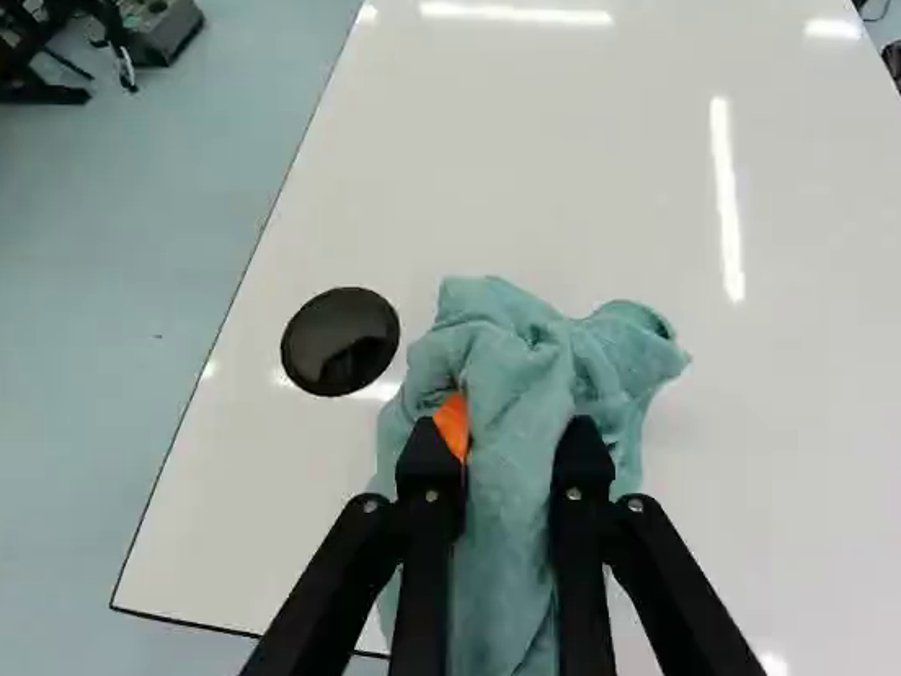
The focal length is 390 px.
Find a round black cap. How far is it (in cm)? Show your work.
Position in the image: (340, 343)
Opposite edges: (296, 386), (385, 297)
Apparent size = √((385 − 296)² + (386 − 297)²) = 126 px
Actual size ≈ 9.0 cm
Distance from the camera = focal length × actual size / apparent size = 390 × 9.0 / 126 = 27.9 cm
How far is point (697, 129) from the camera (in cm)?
37.5
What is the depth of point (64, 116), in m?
1.605
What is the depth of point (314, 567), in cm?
10.5
